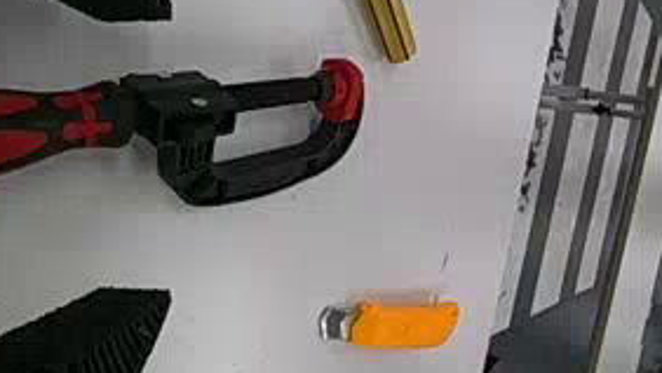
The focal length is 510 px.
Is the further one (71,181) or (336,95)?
(336,95)

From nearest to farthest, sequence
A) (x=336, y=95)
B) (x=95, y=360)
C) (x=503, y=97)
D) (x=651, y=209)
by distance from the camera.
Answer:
(x=95, y=360), (x=336, y=95), (x=503, y=97), (x=651, y=209)

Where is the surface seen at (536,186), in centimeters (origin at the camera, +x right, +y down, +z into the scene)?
(109.2, -0.1, 266.0)

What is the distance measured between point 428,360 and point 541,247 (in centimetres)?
274.7

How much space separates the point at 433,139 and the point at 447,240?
0.317ft

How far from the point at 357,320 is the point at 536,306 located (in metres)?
3.07

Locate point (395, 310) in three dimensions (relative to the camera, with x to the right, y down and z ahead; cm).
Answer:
(4.5, 8.6, 35.8)

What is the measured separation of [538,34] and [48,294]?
454mm

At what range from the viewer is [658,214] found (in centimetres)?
126.3

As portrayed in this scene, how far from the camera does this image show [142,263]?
8.79 inches

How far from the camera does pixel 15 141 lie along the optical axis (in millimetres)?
143

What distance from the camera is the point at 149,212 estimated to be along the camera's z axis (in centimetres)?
22.0

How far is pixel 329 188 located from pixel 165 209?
10.5cm

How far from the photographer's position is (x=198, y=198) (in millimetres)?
220

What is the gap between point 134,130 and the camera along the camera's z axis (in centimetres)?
18.0

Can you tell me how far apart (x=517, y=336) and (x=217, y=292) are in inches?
118.78

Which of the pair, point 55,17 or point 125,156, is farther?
point 125,156

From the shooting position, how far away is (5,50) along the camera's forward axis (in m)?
0.17

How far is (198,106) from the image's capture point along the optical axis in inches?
7.16

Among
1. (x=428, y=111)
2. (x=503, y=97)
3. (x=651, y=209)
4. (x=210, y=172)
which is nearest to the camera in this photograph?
(x=210, y=172)

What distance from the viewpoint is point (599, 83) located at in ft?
10.31

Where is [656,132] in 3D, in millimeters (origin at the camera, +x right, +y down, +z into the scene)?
(696, -115, 1048)
